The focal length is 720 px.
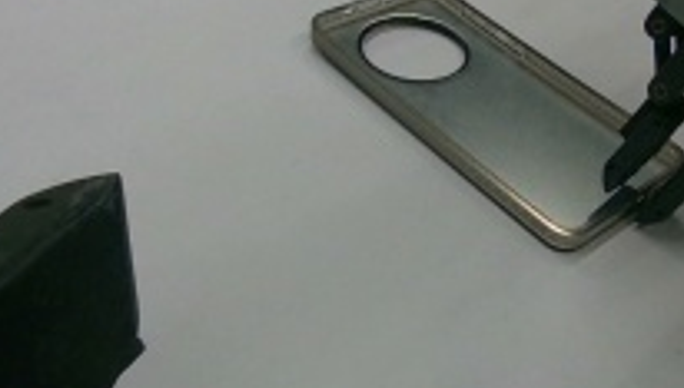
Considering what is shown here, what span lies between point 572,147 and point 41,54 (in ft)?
0.78

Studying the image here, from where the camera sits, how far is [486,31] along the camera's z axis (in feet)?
1.16

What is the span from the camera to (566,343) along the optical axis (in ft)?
0.74

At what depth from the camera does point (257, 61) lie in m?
0.33

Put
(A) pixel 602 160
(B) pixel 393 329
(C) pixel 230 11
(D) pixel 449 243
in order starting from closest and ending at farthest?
(B) pixel 393 329 → (D) pixel 449 243 → (A) pixel 602 160 → (C) pixel 230 11

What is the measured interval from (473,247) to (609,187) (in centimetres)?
6.1

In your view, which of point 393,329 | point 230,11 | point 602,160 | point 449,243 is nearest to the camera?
point 393,329

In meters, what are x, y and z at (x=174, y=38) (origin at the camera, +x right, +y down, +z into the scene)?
(-0.078, -0.074, 0.345)

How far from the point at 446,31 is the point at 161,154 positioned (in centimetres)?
15.4

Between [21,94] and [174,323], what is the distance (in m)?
0.14

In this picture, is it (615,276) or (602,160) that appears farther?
(602,160)

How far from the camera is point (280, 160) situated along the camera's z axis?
11.22 inches

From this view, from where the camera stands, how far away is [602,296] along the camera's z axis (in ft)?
0.79

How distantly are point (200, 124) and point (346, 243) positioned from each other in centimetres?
8.7

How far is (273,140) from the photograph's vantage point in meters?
0.29

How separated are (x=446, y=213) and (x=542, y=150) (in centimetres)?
5.8

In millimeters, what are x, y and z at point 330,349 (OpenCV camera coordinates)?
(-3, 47, 224)

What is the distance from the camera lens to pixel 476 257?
9.92 inches

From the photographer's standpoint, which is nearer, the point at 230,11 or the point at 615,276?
the point at 615,276

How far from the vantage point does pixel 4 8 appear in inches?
14.07

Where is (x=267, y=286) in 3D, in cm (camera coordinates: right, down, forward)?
(-2.4, 3.0, 24.0)

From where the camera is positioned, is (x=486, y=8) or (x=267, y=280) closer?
(x=267, y=280)

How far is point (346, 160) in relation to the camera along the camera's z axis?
286 mm
